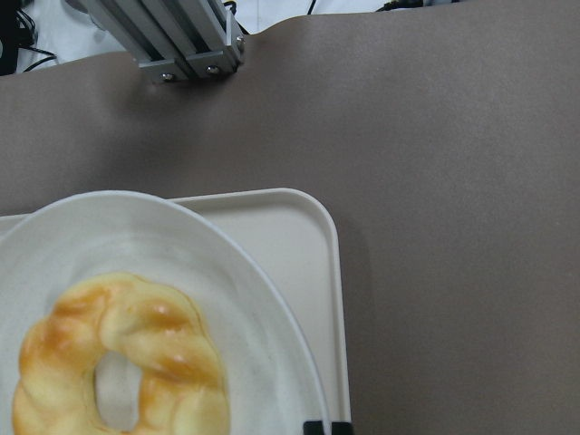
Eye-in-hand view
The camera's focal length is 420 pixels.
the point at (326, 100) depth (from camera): 0.275 meters
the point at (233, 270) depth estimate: 0.175 meters
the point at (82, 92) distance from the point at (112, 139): 0.051 meters
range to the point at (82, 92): 0.321 meters
